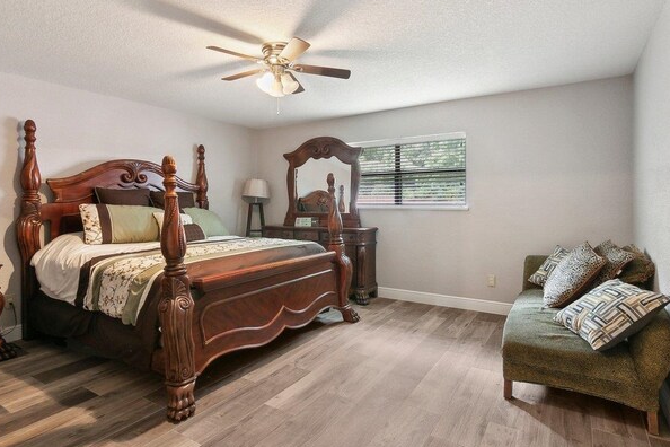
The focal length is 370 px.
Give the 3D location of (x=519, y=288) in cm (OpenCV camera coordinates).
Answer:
(181, 64, 364)

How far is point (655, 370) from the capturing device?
1.78 metres

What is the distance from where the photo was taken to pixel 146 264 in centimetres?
234

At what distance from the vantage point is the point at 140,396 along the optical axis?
7.10ft

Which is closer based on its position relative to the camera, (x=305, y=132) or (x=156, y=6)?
(x=156, y=6)

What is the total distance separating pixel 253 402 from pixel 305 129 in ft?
11.9

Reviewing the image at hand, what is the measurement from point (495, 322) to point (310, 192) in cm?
264

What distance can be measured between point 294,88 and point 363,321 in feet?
7.20

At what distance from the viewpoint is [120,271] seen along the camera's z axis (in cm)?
231

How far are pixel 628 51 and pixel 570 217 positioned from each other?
1.38 m

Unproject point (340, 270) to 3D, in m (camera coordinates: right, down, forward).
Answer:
(0.05, 0.45, 3.53)

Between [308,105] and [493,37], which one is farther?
[308,105]

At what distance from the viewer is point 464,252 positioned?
3910 millimetres

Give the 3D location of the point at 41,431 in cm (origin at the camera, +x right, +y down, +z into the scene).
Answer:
(-146, 103, 182)

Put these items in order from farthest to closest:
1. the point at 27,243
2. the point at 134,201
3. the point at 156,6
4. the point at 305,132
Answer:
1. the point at 305,132
2. the point at 134,201
3. the point at 27,243
4. the point at 156,6

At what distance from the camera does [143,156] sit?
3977 mm

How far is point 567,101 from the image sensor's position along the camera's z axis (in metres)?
3.33

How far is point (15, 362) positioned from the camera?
2.63 meters

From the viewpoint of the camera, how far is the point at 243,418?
1.95m

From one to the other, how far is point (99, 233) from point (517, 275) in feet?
12.5

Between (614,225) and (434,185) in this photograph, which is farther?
(434,185)

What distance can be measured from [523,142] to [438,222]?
1140 mm

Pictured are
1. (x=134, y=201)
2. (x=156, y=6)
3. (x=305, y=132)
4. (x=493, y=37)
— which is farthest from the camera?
(x=305, y=132)
